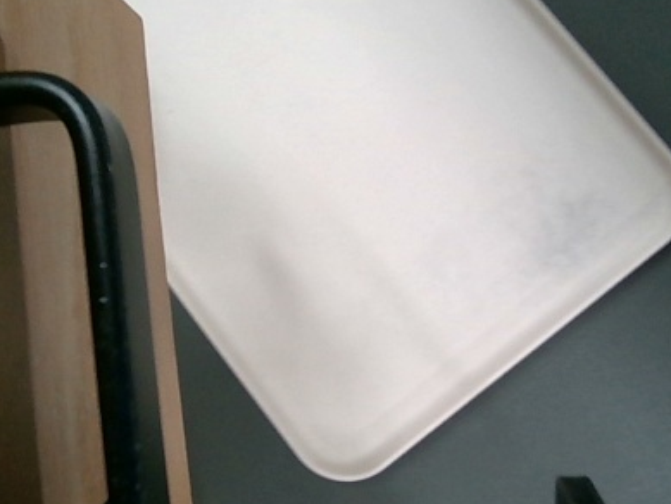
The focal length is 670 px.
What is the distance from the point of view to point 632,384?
1.180ft

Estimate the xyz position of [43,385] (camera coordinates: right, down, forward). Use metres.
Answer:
(-0.068, 0.032, 0.162)

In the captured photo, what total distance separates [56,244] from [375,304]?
232mm

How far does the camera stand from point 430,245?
15.08 inches

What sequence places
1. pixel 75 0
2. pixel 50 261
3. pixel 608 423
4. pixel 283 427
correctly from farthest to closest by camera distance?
pixel 283 427 > pixel 608 423 > pixel 75 0 > pixel 50 261

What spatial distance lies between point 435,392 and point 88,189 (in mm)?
284

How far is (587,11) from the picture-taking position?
0.376 meters

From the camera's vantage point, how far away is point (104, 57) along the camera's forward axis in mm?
220

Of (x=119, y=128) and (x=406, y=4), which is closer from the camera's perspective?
(x=119, y=128)

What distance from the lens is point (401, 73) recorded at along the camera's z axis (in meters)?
0.392

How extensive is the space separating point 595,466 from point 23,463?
31.0 cm

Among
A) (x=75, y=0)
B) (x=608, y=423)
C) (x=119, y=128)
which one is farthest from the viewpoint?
(x=608, y=423)

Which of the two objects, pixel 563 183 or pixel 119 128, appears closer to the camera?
pixel 119 128

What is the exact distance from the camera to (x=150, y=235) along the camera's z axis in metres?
0.222

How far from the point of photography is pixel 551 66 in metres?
0.378

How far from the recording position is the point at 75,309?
180mm

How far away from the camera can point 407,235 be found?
386 mm

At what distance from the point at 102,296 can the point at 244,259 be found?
0.274m

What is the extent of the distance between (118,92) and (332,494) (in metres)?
0.259

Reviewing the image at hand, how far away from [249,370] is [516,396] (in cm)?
15.6

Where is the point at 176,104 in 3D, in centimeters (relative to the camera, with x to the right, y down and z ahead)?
(-9.5, -8.9, 41.3)

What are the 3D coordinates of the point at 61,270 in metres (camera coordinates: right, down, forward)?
(-0.070, 0.005, 0.177)

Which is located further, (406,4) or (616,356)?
(406,4)
